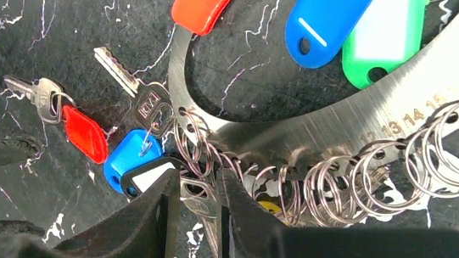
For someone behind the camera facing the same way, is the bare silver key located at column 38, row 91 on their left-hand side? yes
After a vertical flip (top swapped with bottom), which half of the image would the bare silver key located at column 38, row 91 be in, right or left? left
